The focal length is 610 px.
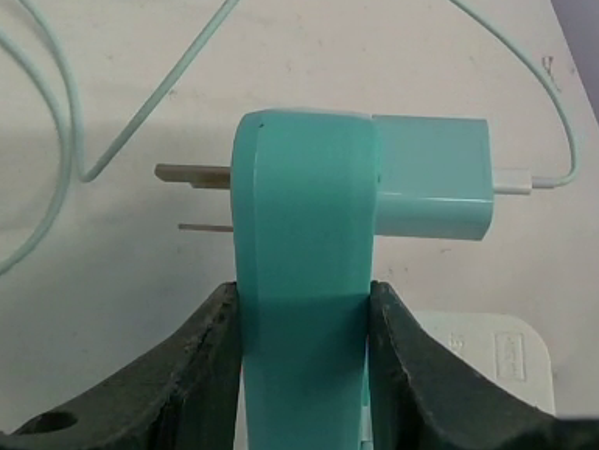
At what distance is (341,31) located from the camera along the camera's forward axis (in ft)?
1.30

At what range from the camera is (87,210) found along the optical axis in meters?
0.24

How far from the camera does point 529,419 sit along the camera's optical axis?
7.3 centimetres

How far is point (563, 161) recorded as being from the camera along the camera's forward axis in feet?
1.91

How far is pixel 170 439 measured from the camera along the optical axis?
80 mm

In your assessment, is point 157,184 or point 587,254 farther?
point 587,254

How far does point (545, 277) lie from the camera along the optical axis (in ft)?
1.58

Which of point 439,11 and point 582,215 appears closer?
point 439,11

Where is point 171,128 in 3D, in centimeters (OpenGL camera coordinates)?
(-5.9, 4.5, -28.3)

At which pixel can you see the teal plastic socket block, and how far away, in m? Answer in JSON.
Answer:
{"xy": [302, 204], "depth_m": 0.125}

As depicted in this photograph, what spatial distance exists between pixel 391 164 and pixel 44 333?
136 mm

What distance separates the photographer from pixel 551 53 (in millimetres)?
656

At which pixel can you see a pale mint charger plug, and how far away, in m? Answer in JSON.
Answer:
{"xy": [434, 176], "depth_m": 0.189}

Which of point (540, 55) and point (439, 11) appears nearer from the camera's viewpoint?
point (439, 11)

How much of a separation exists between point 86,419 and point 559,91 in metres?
0.66

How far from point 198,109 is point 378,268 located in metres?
0.14

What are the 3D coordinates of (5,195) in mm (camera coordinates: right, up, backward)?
(-106, 11, -226)

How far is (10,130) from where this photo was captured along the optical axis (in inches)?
9.22

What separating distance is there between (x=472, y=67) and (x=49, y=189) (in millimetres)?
386
